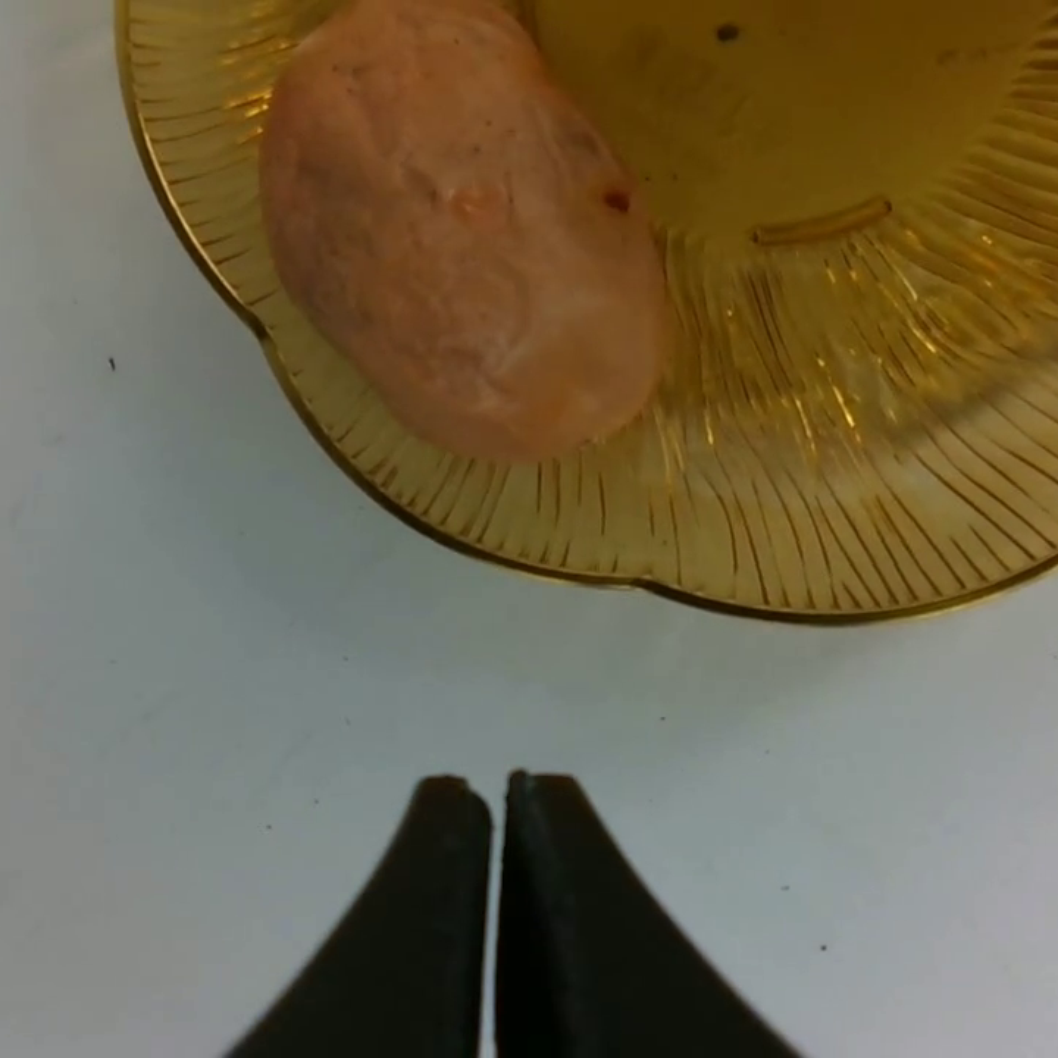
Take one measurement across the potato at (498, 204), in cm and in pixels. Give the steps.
Physical span ~ 6.0 cm
Edge pixels: (320, 332), (598, 134)
Apparent span = sqrt((598 - 320)**2 + (332 - 134)**2) = 341 px
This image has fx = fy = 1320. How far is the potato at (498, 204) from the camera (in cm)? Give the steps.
Depth = focal length * physical span / apparent span = 1320 * 6.0 / 341 = 23.2 cm
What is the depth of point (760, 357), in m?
0.276
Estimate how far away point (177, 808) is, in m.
0.328
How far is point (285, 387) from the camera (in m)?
0.260
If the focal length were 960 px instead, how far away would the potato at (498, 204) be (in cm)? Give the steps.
Depth = focal length * physical span / apparent span = 960 * 6.0 / 341 = 16.9 cm
